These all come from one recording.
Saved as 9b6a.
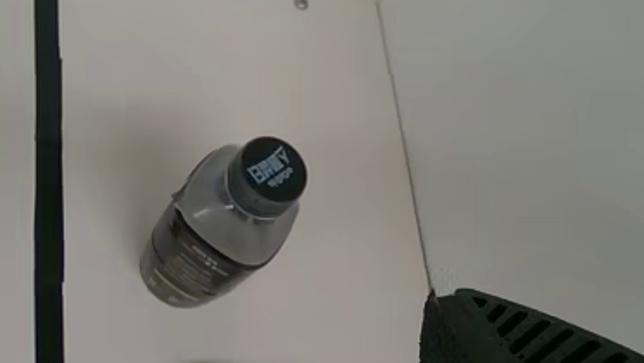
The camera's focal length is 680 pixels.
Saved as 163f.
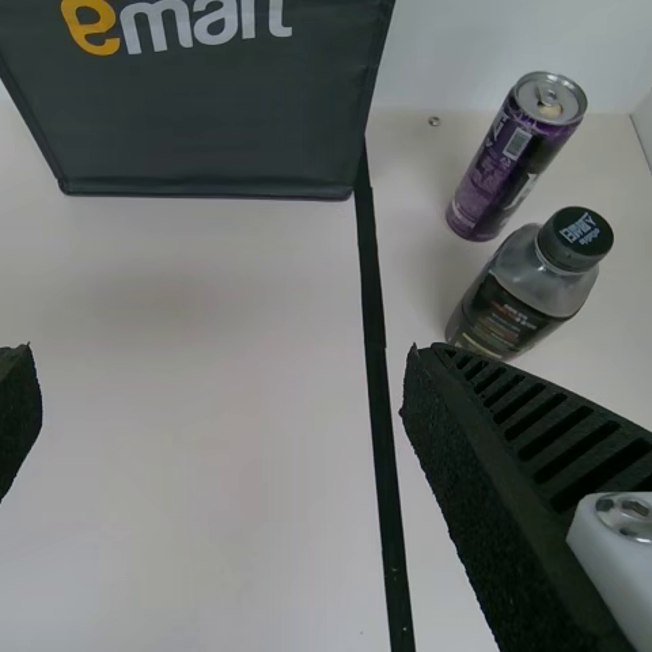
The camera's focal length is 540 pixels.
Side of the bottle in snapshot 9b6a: left.
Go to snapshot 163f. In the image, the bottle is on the right.
